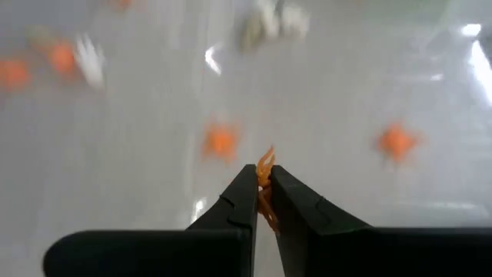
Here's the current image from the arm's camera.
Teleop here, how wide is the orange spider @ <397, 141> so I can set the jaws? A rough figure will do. 2 cm
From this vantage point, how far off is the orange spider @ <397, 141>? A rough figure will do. 18 cm
